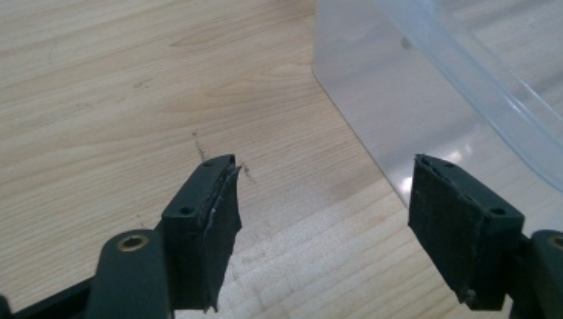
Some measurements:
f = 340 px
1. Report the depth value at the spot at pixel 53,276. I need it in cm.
16.9 cm
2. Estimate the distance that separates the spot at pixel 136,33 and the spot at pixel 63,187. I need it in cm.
12.7 cm
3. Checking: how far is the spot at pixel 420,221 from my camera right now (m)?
0.096 m
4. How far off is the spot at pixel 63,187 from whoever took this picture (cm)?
19.3 cm
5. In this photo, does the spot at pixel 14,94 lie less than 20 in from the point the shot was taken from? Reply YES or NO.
YES
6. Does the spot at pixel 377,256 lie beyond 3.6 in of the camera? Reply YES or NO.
YES
